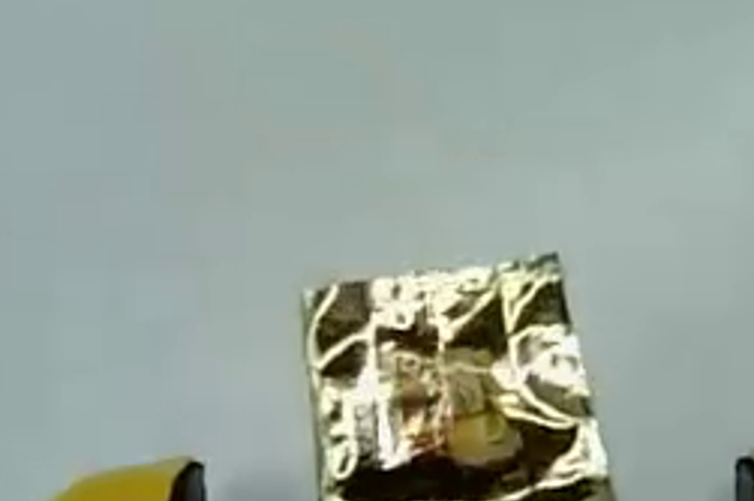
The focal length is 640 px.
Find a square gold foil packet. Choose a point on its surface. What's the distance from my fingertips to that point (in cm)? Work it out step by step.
Where the fingertips would meet: pixel (442, 440), depth ≈ 12.4 cm
Square gold foil packet: pixel (455, 418), depth ≈ 13.5 cm
Ahead = object depth − fingertip depth = 13.5 − 12.4 = 1.1 cm
Right of the fingertips ≈ 0.3 cm
Down from the fingertips ≈ -0.1 cm
Distance = √(ahead² + right² + down²) = √(1.1² + 0.3² + (-0.1)²) = 1.1 cm
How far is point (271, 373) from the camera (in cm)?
14.1
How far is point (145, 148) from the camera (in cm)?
17.2
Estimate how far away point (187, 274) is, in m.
0.15
